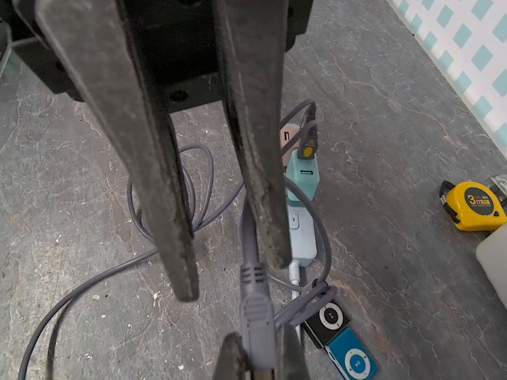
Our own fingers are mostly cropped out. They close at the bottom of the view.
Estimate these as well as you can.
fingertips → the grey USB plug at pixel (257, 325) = 15 millimetres
